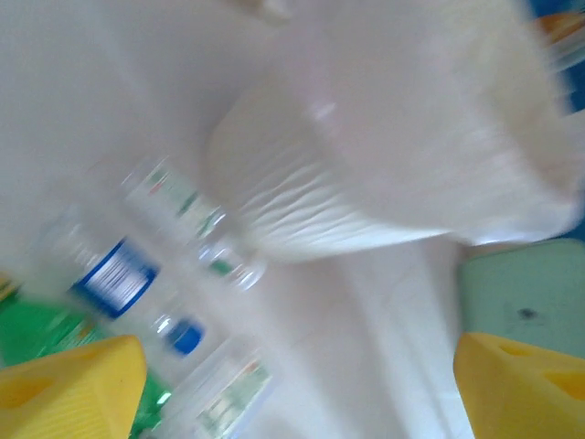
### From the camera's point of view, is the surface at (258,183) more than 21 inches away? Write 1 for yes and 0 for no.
0

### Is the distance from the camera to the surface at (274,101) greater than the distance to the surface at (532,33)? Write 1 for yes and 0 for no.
0

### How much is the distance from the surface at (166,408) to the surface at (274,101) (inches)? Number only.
10.4

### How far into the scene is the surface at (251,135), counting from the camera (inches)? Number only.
13.1

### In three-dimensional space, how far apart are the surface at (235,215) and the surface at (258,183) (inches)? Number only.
2.6

